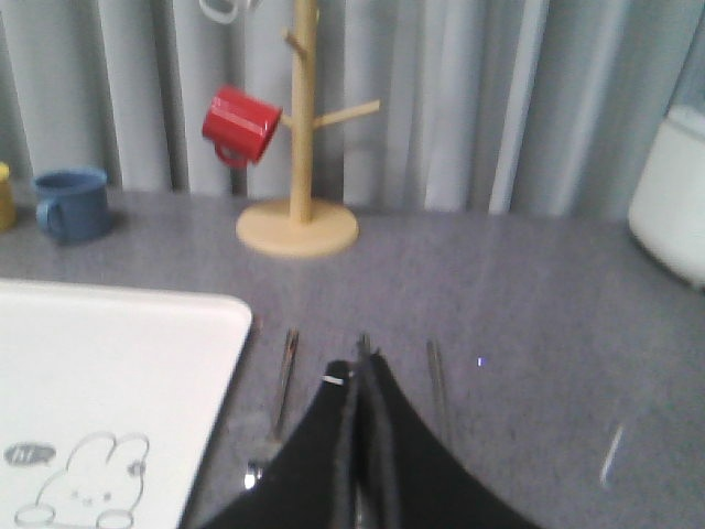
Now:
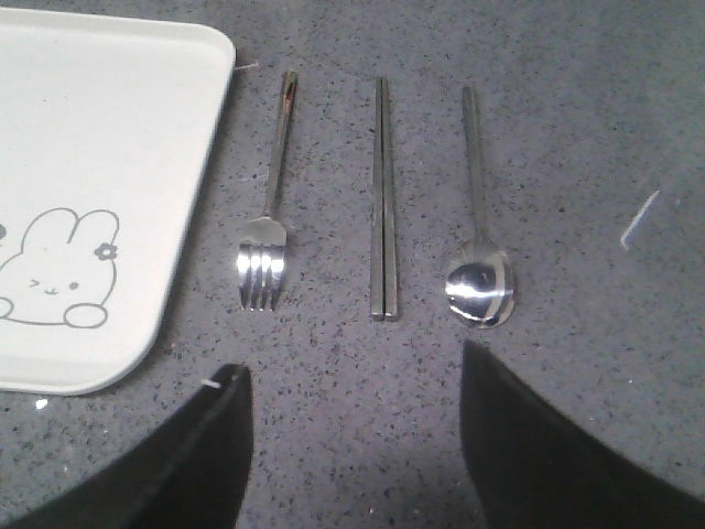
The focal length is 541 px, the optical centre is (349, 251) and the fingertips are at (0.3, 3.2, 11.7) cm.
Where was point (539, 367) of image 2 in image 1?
out of view
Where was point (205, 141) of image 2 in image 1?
[224, 381]
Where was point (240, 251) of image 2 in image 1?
[248, 468]
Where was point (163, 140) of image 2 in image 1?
[191, 380]
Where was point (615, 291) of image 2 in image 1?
[562, 500]
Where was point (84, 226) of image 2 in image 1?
[120, 448]
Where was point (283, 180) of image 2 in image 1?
[285, 411]
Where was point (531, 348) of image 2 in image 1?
out of view
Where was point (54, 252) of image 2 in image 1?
[93, 469]
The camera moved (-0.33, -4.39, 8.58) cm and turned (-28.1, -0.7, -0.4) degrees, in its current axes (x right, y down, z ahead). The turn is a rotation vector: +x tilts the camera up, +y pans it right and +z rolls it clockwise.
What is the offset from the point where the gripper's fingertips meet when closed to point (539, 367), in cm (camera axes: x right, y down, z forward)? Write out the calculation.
Match in image 1: out of view, so can't triangulate
Estimated depth ~ 26.5 cm
Right of the camera = (x - centre x) * depth / focal length = (539 - 349) * 26.5 / 541 = 9.3 cm
Down from the camera = (y - centre y) * depth / focal length = (367 - 251) * 26.5 / 541 = 5.7 cm
From the fingertips = (right, down, depth) - fingertips = (9.3, 5.7, 26.5) - (0.3, 3.2, 11.7) = (9.0, 2.5, 14.8) cm
Would the fingertips close on that exact spot? no
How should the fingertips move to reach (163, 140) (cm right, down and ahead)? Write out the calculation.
Match in image 1: (191, 380)
Lens distortion: small
With the camera's turn undone = (191, 380) rotated by (28.1, 0.7, 0.4) degrees = (197, 108)
Parallax in x = 197 - 163 = 34 px
Pixels from centre = 197 - 349 = -152 px
Depth = (focal length * move right - pixels from centre * move ahead) / parallax = (541 * (-0.33) - (-152) * 8.58) / 34 = (-178.53 - (-1304.16)) / 34 = 1125.63 / 34 = 33.1 cm
Right of the camera = (x - centre x) * depth / focal length = (163 - 349) * 33.1 / 541 = -11.4 cm
Down from the camera = (y - centre y) * depth / focal length = (140 - 251) * 33.1 / 541 = -6.8 cm
From the fingertips = (right, down, depth) - fingertips = (-11.4, -6.8, 33.1) - (0.3, 3.2, 11.7) = (-11.7, -10.0, 21.4) cm
Would the fingertips close on that exact spot? no
